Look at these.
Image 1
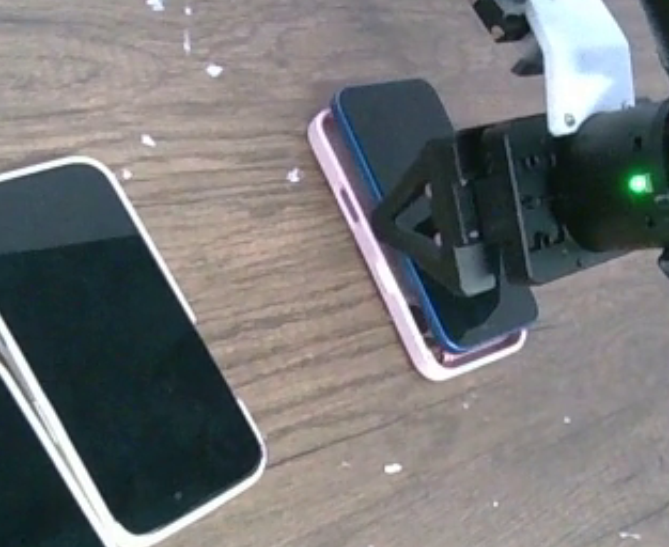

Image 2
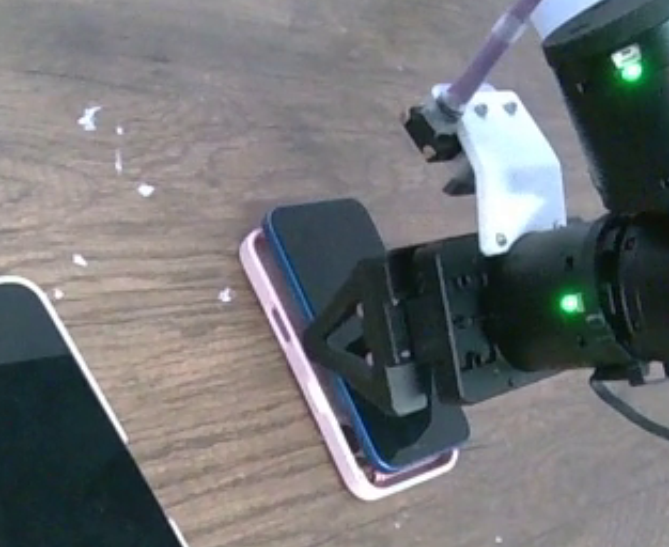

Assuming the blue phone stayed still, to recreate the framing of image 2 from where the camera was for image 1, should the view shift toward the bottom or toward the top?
toward the top

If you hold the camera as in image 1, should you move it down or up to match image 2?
up

